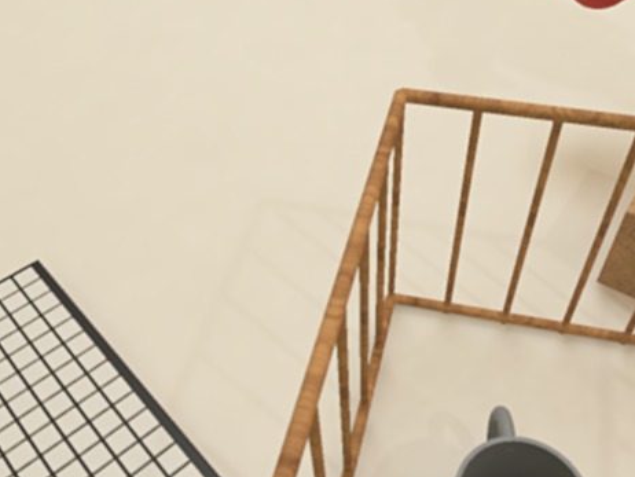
Input: Camera-to-keyboard seen at column 63, row 443 range?
1) 95.8 centimeters
2) 47.4 centimeters
Output: 2
Input: Depth to point column 601, row 36, please.
1) 156.9 centimeters
2) 23.2 centimeters
3) 83.0 centimeters
4) 43.9 centimeters
Output: 3
Input: Not the pixel distance, the real one: how far is point column 514, row 450 from the keyboard seen at column 63, row 443?
1) 86.9 centimeters
2) 61.7 centimeters
3) 43.8 centimeters
4) 31.1 centimeters
Output: 4
Input: From where this photo was taken, how far away is point column 290, row 325?
1) 81.7 centimeters
2) 37.5 centimeters
3) 55.4 centimeters
4) 25.4 centimeters
Output: 3
Input: Would you say point column 238, row 340 sits under 95 centimeters away from the camera?
1) No
2) Yes
Output: 2
Input: Less than 80 centimeters between the lens and point column 514, row 450?
1) Yes
2) No
Output: 1
Input: Note to self: check how much farther point column 102, row 70 is from the camera than point column 447, row 222.
1) 67.1 centimeters
2) 20.2 centimeters
3) 36.8 centimeters
4) 122.4 centimeters
Output: 2
Input: Compute the depth of point column 616, row 263 in camera coordinates.
1) 89.6 centimeters
2) 19.6 centimeters
3) 54.0 centimeters
4) 32.5 centimeters
Output: 3
